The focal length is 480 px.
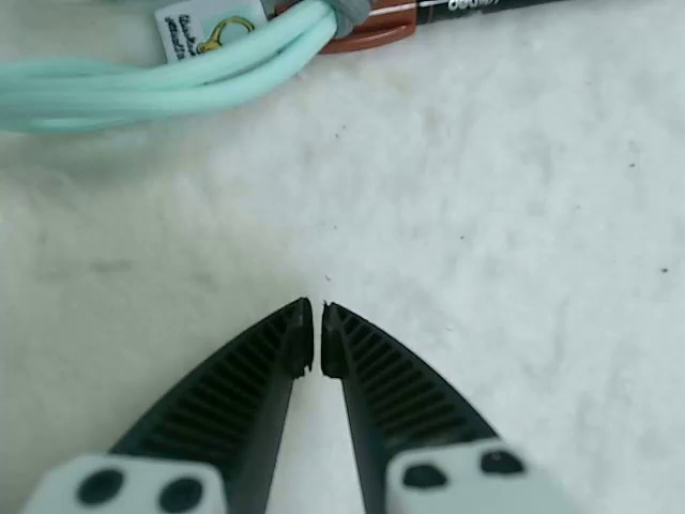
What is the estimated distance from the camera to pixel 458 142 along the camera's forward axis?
0.136 meters

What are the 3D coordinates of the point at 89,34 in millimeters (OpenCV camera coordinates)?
(-73, -61, 132)

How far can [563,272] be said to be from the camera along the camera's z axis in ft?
0.439

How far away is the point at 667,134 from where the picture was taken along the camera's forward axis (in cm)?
14.0

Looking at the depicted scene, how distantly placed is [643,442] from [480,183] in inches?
3.25

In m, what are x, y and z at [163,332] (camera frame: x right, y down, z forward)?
(-0.050, 0.020, 0.126)

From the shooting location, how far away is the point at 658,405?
131mm

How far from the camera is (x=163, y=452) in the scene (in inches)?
3.23

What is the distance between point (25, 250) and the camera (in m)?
0.126

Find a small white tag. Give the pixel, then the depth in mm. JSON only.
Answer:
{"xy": [209, 26], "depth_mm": 120}

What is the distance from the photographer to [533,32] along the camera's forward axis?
5.55 inches

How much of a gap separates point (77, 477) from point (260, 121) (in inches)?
3.73

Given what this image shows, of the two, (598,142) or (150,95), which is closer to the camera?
(150,95)

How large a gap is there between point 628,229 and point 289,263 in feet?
0.313

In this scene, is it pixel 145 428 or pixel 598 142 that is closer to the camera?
pixel 145 428

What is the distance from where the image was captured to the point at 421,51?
138 mm

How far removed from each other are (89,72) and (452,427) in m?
0.116
